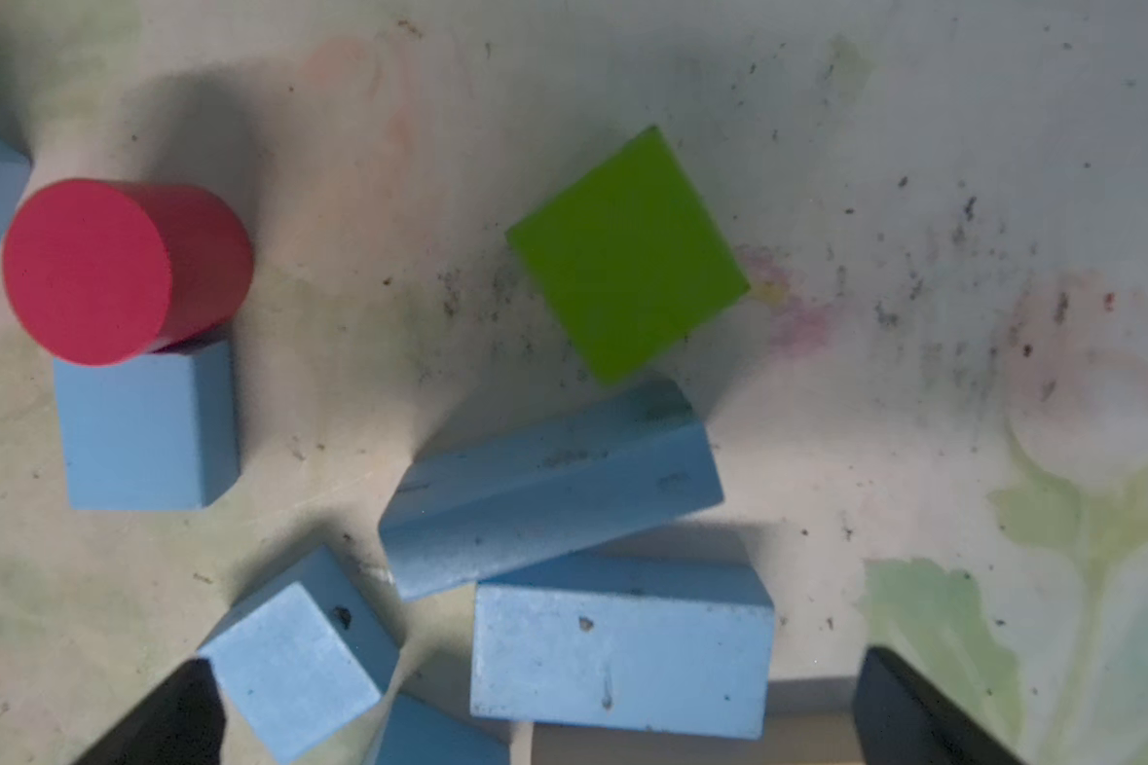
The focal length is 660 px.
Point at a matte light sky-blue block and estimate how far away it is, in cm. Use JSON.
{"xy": [607, 642], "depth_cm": 13.3}
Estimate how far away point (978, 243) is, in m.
0.134
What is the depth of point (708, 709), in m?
0.134
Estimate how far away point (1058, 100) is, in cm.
13.0
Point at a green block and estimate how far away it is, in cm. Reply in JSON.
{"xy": [626, 253], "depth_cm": 10.7}
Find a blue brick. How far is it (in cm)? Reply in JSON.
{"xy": [302, 651], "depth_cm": 13.5}
